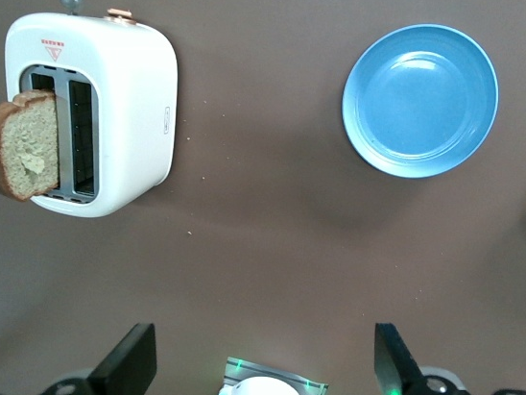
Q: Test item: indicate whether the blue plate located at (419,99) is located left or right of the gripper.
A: right
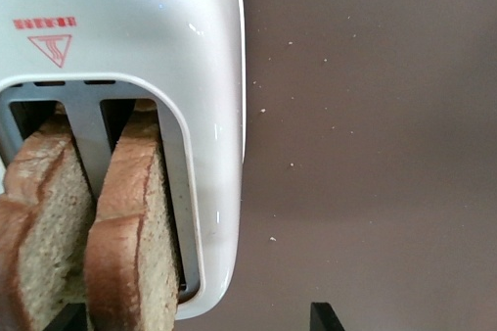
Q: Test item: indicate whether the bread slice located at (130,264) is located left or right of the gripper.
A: left
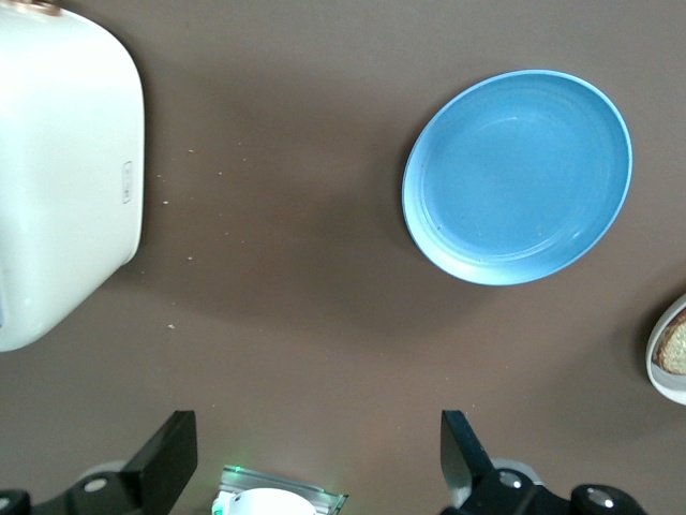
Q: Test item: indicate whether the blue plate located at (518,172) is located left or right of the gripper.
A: right
